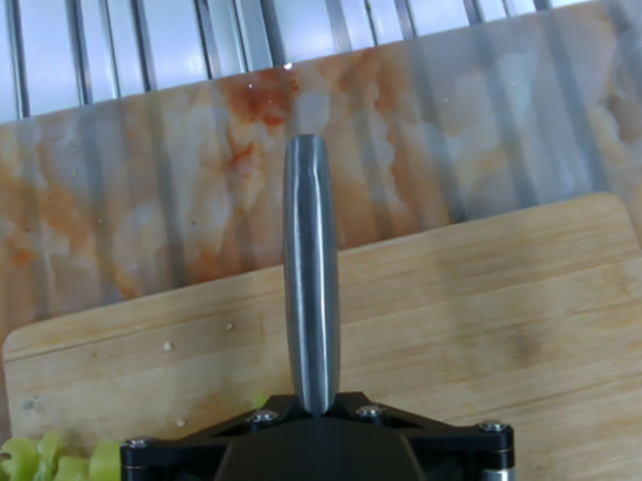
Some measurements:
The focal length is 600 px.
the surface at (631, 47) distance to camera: 35.6 centimeters.
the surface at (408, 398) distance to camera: 30.7 centimeters.
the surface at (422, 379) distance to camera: 30.8 centimeters.
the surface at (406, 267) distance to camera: 32.2 centimeters.
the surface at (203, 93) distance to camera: 37.1 centimeters.
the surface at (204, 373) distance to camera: 31.7 centimeters.
